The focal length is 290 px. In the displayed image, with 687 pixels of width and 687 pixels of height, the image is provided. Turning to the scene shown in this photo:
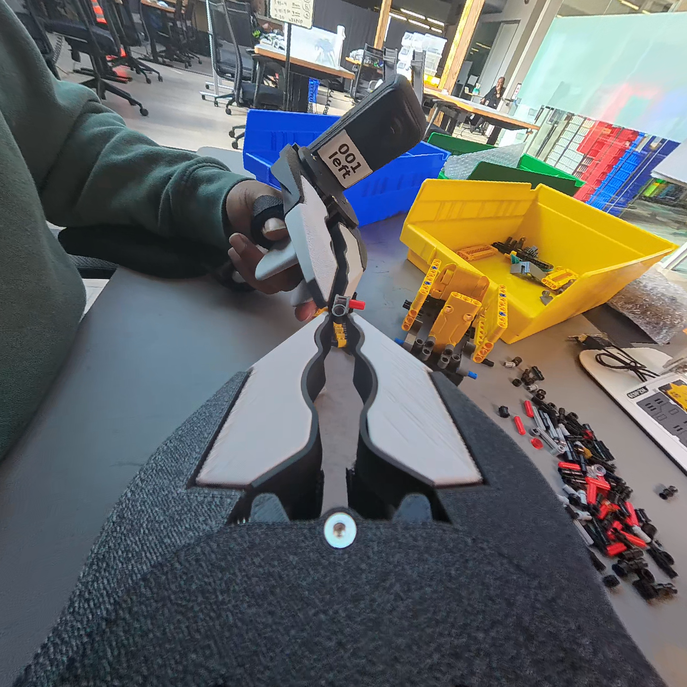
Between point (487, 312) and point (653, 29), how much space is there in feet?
18.11

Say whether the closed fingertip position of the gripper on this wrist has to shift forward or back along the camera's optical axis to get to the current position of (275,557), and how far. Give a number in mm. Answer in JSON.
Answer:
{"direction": "back", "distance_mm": 105}

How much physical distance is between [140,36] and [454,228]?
5.72m

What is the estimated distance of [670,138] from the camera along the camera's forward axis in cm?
312.1

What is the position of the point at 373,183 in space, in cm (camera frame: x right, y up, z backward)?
(4.2, 22.4, -40.4)

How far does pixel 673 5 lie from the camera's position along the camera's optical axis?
325.3cm

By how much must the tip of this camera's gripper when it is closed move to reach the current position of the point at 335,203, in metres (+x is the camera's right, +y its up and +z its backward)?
(-0.006, 0.092, -0.067)

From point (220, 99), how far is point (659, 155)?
17.727 ft

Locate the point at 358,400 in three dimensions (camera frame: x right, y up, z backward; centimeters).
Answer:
(1.2, -4.6, -23.1)

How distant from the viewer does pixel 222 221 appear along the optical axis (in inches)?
10.52

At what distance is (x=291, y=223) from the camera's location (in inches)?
6.59

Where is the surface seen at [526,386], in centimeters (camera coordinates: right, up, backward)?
(17.9, -4.2, -28.2)

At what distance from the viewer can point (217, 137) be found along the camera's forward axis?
9.174 ft

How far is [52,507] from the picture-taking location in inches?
5.76

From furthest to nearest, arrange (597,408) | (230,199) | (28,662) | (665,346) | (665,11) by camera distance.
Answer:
(665,11) → (665,346) → (597,408) → (230,199) → (28,662)

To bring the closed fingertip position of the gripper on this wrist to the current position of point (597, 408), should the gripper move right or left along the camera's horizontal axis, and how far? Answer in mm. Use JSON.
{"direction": "right", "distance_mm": 247}

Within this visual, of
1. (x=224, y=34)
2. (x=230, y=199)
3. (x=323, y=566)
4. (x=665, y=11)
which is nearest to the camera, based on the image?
(x=323, y=566)

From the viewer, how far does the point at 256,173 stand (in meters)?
0.45

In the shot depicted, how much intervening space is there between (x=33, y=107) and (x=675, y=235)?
5610 mm

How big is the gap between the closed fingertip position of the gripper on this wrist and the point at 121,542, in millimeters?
119

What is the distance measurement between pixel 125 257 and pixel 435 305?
312mm

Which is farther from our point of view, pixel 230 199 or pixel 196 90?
pixel 196 90

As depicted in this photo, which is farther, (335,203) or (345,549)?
(335,203)

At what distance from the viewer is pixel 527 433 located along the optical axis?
0.795ft

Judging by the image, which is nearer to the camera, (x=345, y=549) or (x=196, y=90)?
(x=345, y=549)

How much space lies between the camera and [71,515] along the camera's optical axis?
0.15 meters

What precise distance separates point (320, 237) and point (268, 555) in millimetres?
152
